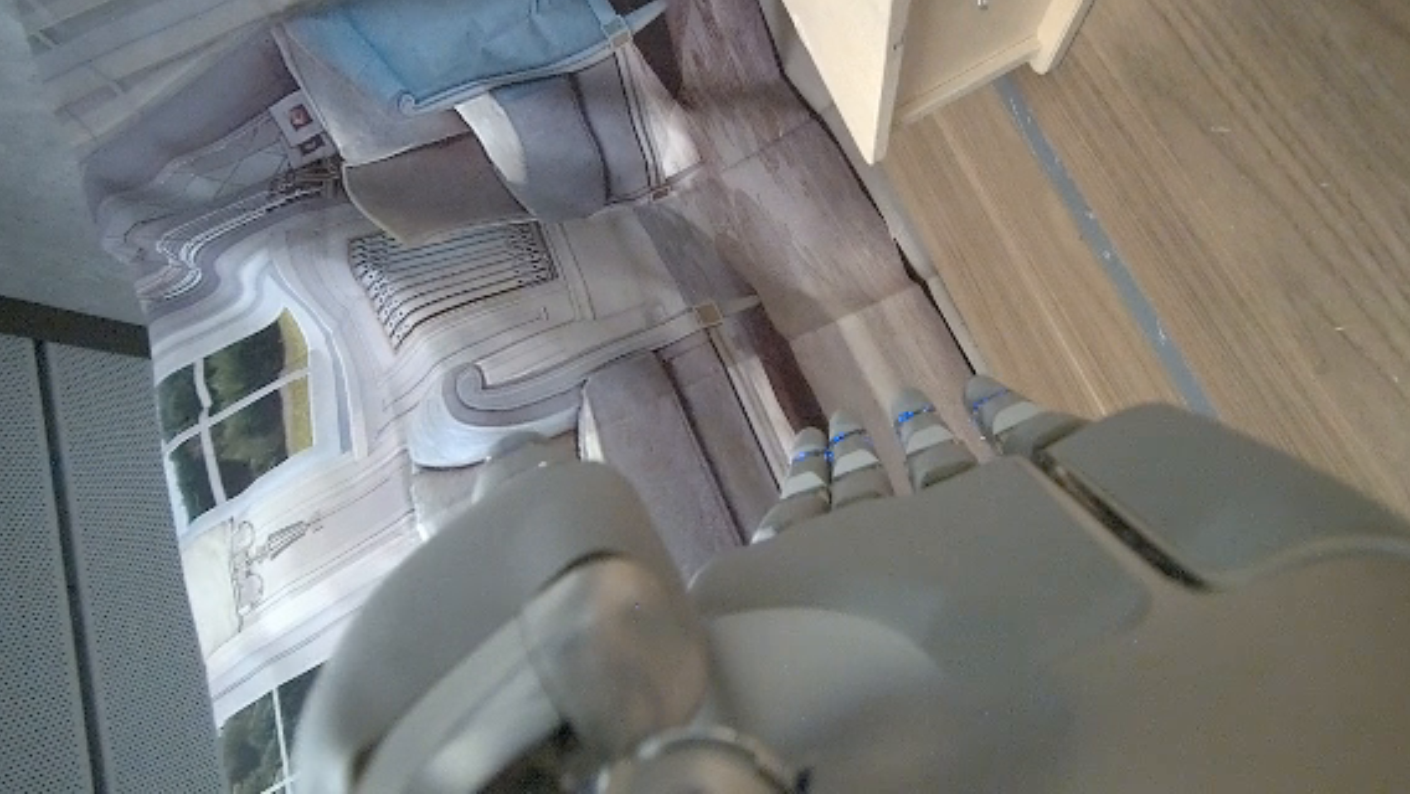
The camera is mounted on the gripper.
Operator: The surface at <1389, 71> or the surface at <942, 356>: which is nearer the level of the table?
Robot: Of the surface at <1389, 71> and the surface at <942, 356>, the surface at <1389, 71> is lower.
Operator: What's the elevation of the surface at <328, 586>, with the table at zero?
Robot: The surface at <328, 586> is 65.5 cm above the table.
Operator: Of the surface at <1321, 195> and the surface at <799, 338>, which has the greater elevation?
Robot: Of the surface at <1321, 195> and the surface at <799, 338>, the surface at <799, 338> is higher.
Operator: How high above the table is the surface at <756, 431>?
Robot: The surface at <756, 431> is 23.6 cm above the table.
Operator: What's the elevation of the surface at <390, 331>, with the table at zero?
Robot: The surface at <390, 331> is 53.0 cm above the table.
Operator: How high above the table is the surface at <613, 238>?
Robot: Measured up from the table, the surface at <613, 238> is at 30.2 cm.
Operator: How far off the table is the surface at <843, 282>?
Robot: Measured up from the table, the surface at <843, 282> is at 9.5 cm.
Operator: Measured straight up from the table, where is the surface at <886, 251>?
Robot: Relative to the table, the height of the surface at <886, 251> is 3.5 cm.
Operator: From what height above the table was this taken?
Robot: The camera is 19.8 cm above the table.
